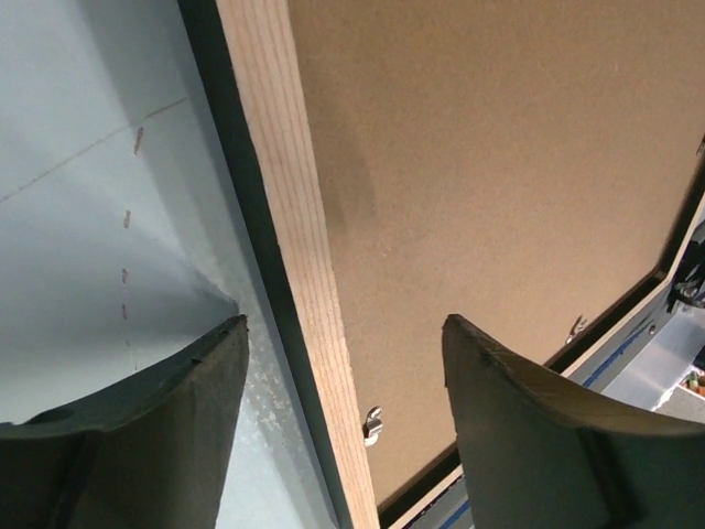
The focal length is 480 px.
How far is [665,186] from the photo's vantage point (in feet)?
1.107

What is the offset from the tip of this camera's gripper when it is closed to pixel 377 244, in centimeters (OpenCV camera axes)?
(1.2, -2.6, 1.6)

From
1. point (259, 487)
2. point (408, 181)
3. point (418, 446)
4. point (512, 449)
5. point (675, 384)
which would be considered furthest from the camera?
point (675, 384)

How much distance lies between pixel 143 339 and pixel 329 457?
108mm

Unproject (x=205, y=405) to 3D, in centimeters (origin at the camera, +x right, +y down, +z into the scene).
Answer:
(-3.3, 3.1, 10.5)

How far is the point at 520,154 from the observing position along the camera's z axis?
0.656 feet

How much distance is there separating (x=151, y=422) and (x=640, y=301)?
42.8 cm

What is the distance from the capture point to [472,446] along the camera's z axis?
11.1 centimetres

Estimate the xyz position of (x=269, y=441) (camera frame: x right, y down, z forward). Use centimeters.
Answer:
(-3.4, 7.2, 19.3)

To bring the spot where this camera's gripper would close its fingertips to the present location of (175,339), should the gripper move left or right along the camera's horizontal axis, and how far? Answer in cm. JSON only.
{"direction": "left", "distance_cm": 4.9}

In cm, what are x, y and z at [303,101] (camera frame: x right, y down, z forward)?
(-1.2, -3.9, 11.2)

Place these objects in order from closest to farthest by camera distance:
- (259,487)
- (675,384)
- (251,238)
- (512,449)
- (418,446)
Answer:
(512,449) → (251,238) → (259,487) → (418,446) → (675,384)

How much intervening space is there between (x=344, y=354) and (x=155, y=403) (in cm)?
9.0

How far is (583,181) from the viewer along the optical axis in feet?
0.824

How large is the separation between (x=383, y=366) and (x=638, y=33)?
18.9 centimetres

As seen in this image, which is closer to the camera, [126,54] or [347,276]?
[126,54]

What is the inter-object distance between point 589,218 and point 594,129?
6.5 cm

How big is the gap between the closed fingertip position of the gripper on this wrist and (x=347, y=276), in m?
0.021

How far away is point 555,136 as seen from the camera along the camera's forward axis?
0.211 metres

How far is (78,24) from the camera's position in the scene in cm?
9.0

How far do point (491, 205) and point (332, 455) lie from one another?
12.5 cm

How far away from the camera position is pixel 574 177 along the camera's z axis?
0.794 feet

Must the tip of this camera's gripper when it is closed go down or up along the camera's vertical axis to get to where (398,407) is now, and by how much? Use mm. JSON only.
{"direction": "down", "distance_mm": 49}

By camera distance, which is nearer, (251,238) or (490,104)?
(251,238)

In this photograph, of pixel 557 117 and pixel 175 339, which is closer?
pixel 175 339

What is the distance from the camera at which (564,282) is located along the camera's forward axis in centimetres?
29.6

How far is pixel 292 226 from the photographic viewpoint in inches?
4.98
